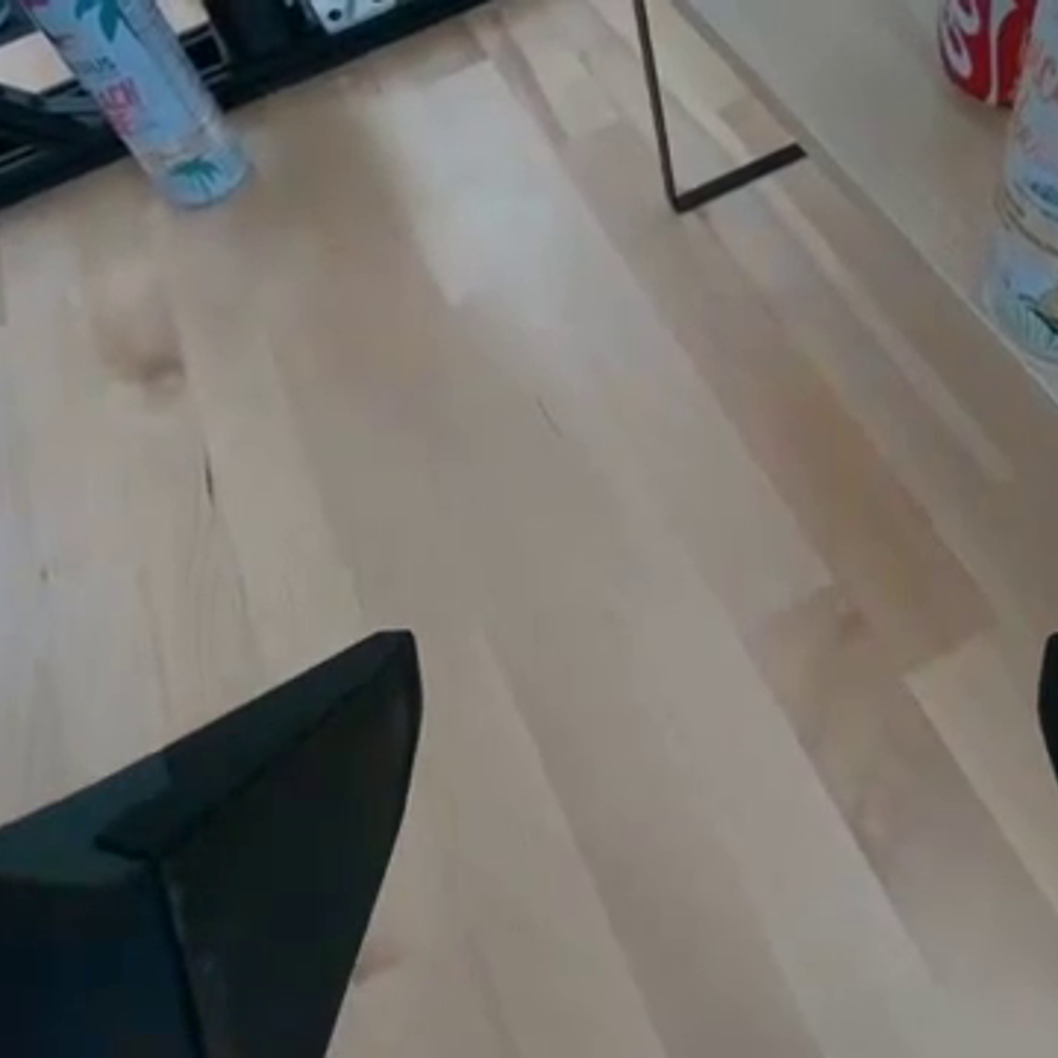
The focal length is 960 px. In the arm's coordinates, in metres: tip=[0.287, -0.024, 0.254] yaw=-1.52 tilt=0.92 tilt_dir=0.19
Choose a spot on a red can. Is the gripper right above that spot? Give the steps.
Red can: pixel (997, 42)
Going straight down, the gripper lands at: (819, 977)
Gap right in the image ≈ 0.083 m
Gap up in the image ≈ 0.237 m
Image right, in the arm's axes = (cos(yaw), sin(yaw)) = (cos(-1.52), sin(-1.52)) = (0.051, -0.999)
Image up, in the arm's axes = (-sin(yaw), cos(yaw)) = (0.999, 0.051)
Move = gap right · image right + gap up · image up = 0.083 · (0.051, -0.999) + 0.237 · (0.999, 0.051) = (0.241, -0.071) m
Goal = tip + move = (0.287, -0.024) + (0.241, -0.071) = (0.528, -0.095) m
Distance to move = √(0.241² + (-0.071)²) = 0.251 m
Lined up (within 0.02 m)? 0.251 ≥ 0.02, so no
